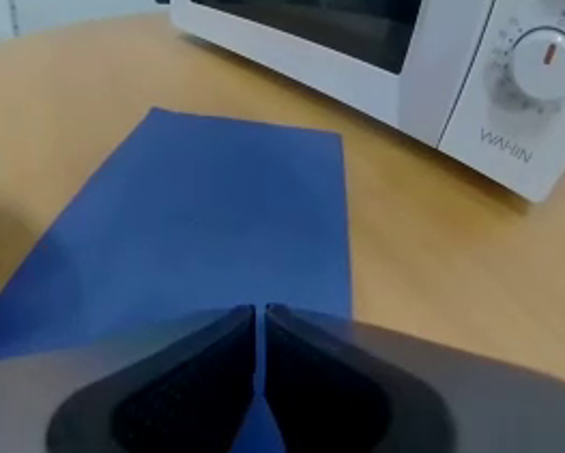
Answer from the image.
**Question:** What is the depth value of pixel 261,140, in cm?
**Answer:** 21.9

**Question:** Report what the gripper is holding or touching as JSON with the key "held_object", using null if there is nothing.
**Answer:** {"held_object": null}

**Question:** From this vantage point, how far off is pixel 312,74, in cm?
**Answer:** 24.8

**Question:** Which object lies further away from the lens, pixel 228,325 or pixel 46,125?
**Answer:** pixel 46,125

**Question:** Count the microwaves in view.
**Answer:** There is one microwave.

**Question:** Distance of the blue cover at 205,205 from the lens, in cm?
**Answer:** 17.2

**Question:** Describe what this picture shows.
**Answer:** A black gripper is above a flat blue sheet or cloth on a light wooden table, with a white microwave behind it.

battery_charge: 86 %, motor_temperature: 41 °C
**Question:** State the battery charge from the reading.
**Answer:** 86 %

